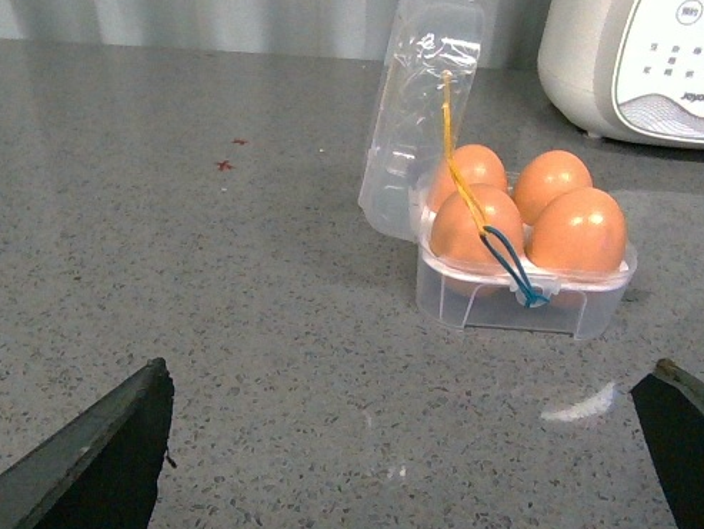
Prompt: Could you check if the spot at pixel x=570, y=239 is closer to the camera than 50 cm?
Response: yes

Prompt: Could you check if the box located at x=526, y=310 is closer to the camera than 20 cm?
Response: no

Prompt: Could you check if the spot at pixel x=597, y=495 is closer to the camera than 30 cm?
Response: yes

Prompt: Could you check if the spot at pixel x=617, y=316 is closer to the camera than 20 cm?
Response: no

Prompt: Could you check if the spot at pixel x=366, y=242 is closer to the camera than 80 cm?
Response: yes

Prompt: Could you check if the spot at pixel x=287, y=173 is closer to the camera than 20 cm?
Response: no

